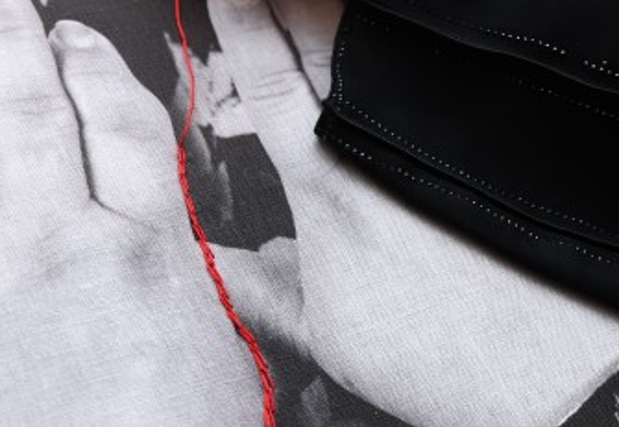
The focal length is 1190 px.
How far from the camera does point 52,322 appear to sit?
561mm

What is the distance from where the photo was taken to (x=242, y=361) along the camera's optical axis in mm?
576

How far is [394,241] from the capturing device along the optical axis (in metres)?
0.64

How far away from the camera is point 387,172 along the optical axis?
26.0 inches

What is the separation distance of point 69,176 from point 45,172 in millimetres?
13

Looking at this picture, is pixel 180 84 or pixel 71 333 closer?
pixel 71 333

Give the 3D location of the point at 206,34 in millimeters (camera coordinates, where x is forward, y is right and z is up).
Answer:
(706, -62, 108)

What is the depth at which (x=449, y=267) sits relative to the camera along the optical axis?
0.64m

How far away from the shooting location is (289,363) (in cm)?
58

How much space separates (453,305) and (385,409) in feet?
0.25

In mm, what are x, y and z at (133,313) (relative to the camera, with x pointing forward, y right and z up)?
(576, -85, -48)

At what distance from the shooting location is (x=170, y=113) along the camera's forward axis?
66cm

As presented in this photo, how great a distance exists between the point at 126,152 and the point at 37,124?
50 millimetres

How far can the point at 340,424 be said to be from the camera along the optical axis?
22.2 inches

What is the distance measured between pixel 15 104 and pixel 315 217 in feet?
0.57

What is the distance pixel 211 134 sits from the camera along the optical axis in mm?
661

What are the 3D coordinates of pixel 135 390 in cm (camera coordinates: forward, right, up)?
(55, -8, -8)

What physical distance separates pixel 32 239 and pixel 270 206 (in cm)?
13

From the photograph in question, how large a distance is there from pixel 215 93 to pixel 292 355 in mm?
175
